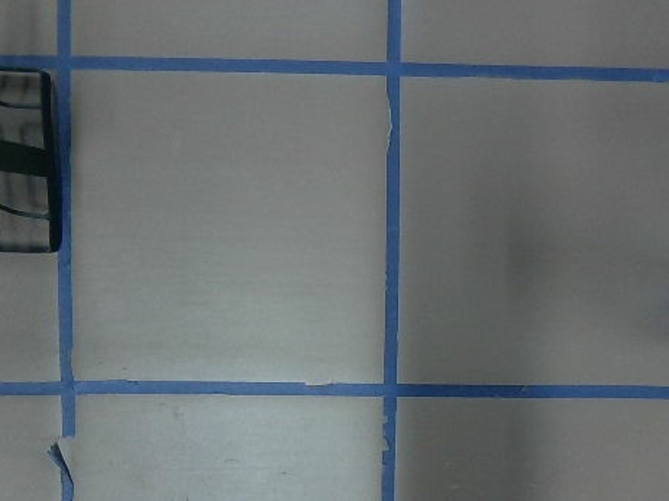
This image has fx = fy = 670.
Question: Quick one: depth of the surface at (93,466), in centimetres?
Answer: Approx. 51.6 centimetres

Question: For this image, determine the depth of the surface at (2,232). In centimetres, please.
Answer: Approx. 51.5 centimetres

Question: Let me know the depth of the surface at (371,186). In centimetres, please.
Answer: Approx. 50.3 centimetres

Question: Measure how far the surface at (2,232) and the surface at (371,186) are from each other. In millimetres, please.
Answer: Approx. 273 millimetres

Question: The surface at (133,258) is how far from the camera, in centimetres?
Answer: Approx. 51.4 centimetres

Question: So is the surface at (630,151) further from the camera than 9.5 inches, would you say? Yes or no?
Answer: Yes

